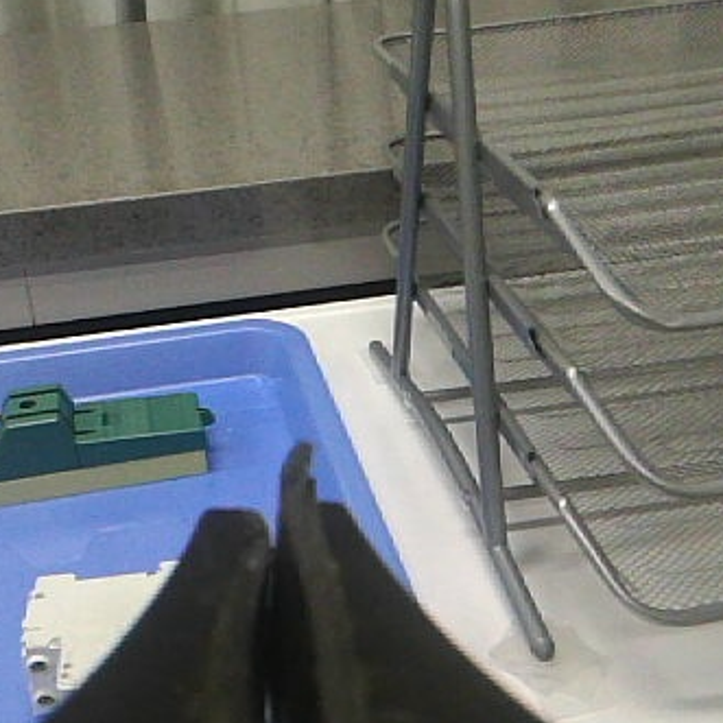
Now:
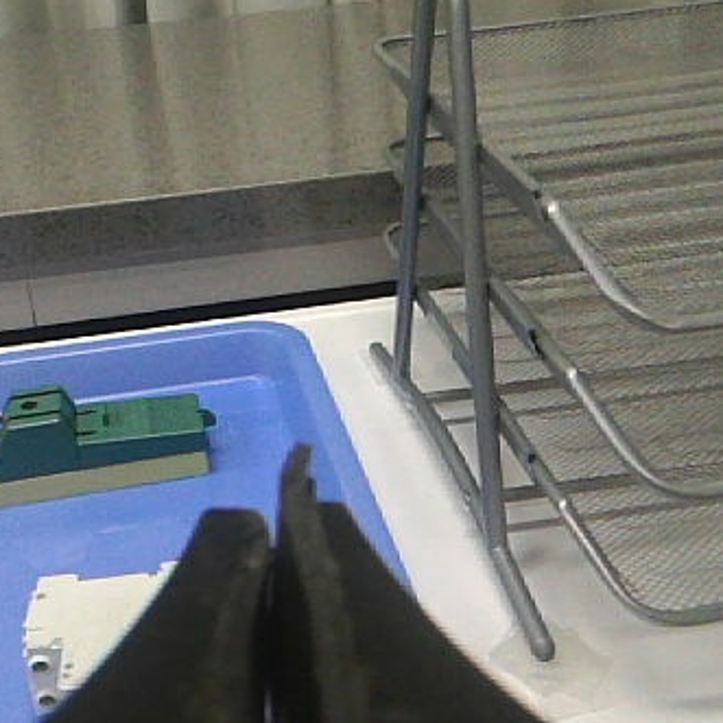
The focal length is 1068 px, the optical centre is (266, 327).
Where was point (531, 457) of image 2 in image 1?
[531, 456]
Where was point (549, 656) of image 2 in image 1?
[548, 655]
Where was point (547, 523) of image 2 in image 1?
[546, 522]
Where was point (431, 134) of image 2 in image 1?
[430, 132]
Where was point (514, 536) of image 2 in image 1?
[513, 535]
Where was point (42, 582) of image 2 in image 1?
[40, 581]
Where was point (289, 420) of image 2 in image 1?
[288, 419]
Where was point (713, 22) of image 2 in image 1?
[712, 20]
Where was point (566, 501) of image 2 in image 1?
[566, 500]
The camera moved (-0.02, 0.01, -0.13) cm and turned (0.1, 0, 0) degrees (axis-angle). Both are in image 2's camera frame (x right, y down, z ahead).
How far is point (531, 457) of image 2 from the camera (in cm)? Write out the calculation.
Same point in image 1: (531, 456)
Lens distortion: small
Corrected for the turn = (531, 456) rotated by (-0.1, 0, 0) degrees = (531, 458)
Shift in y = 458 - 457 = 1 px, too small to triangulate
Depth: about 44.2 cm
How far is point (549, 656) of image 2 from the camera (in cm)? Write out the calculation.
Same point in image 1: (548, 655)
Lens distortion: small
Corrected for the turn = (548, 655) rotated by (-0.1, 0, 0) degrees = (548, 657)
Shift in x = 548 - 549 = -1 px, too small to triangulate
Depth: about 43.6 cm
